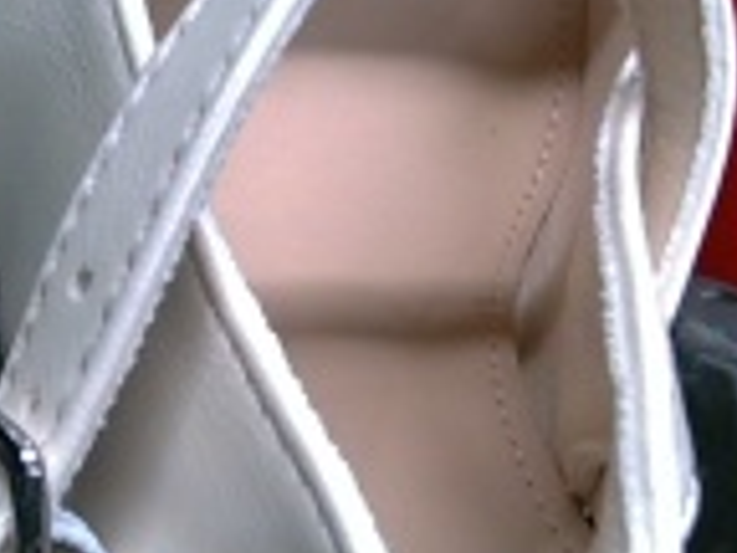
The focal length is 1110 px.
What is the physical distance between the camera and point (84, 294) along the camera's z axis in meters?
0.080

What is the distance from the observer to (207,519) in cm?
8.0

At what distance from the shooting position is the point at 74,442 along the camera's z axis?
0.258 ft

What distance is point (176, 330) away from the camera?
0.266 ft

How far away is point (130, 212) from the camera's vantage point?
7.9 cm

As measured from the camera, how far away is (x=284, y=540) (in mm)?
76

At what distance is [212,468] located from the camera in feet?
0.261

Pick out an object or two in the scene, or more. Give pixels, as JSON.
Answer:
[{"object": "slingback shoe", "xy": [335, 376]}]
